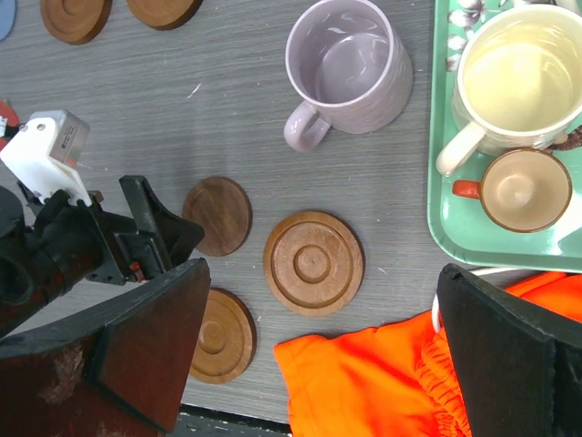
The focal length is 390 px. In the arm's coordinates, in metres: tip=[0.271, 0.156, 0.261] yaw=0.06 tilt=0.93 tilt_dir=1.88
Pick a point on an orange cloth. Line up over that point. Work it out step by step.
Orange cloth: at (376, 382)
Where the gripper would land: (406, 244)
Offset right in the picture ~ -0.029 m
Offset up in the picture ~ -0.133 m
Picture right, in the arm's axes = (cos(yaw), sin(yaw)) = (cos(0.06), sin(0.06)) = (0.998, 0.060)
Picture up, in the arm's axes = (-sin(yaw), cos(yaw)) = (-0.060, 0.998)
Move = offset right * picture right + offset up * picture up = -0.029 * (0.998, 0.060) + (-0.133) * (-0.060, 0.998) = (-0.021, -0.134) m
New position = tip + move = (0.271, 0.156) + (-0.021, -0.134) = (0.250, 0.022) m
Length of the move = sqrt((-0.021)**2 + (-0.134)**2) = 0.136 m
Lined up to begin with (within 0.02 m)? 0.136 >= 0.02, so no
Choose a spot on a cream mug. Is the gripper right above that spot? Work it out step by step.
Cream mug: at (526, 68)
Where the gripper would land: (406, 244)
Offset right in the picture ~ 0.106 m
Offset up in the picture ~ 0.155 m
Picture right, in the arm's axes = (cos(yaw), sin(yaw)) = (cos(0.06), sin(0.06)) = (0.998, 0.060)
Picture up, in the arm's axes = (-sin(yaw), cos(yaw)) = (-0.060, 0.998)
Move = offset right * picture right + offset up * picture up = 0.106 * (0.998, 0.060) + 0.155 * (-0.060, 0.998) = (0.096, 0.161) m
New position = tip + move = (0.271, 0.156) + (0.096, 0.161) = (0.367, 0.317) m
Length of the move = sqrt(0.096**2 + 0.161**2) = 0.187 m
Lined up (within 0.02 m)? 0.187 >= 0.02, so no
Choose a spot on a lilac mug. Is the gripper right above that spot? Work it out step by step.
Lilac mug: at (348, 64)
Where the gripper would land: (406, 244)
Offset right in the picture ~ -0.054 m
Offset up in the picture ~ 0.181 m
Picture right, in the arm's axes = (cos(yaw), sin(yaw)) = (cos(0.06), sin(0.06)) = (0.998, 0.060)
Picture up, in the arm's axes = (-sin(yaw), cos(yaw)) = (-0.060, 0.998)
Move = offset right * picture right + offset up * picture up = -0.054 * (0.998, 0.060) + 0.181 * (-0.060, 0.998) = (-0.065, 0.177) m
New position = tip + move = (0.271, 0.156) + (-0.065, 0.177) = (0.206, 0.333) m
Length of the move = sqrt((-0.065)**2 + 0.177**2) = 0.189 m
Lined up (within 0.02 m)? 0.189 >= 0.02, so no
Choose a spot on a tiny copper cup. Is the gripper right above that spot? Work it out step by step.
Tiny copper cup: at (523, 189)
Where the gripper would land: (406, 244)
Offset right in the picture ~ 0.103 m
Offset up in the picture ~ 0.049 m
Picture right, in the arm's axes = (cos(yaw), sin(yaw)) = (cos(0.06), sin(0.06)) = (0.998, 0.060)
Picture up, in the arm's axes = (-sin(yaw), cos(yaw)) = (-0.060, 0.998)
Move = offset right * picture right + offset up * picture up = 0.103 * (0.998, 0.060) + 0.049 * (-0.060, 0.998) = (0.100, 0.055) m
New position = tip + move = (0.271, 0.156) + (0.100, 0.055) = (0.371, 0.211) m
Length of the move = sqrt(0.100**2 + 0.055**2) = 0.114 m
Lined up (within 0.02 m)? 0.114 >= 0.02, so no
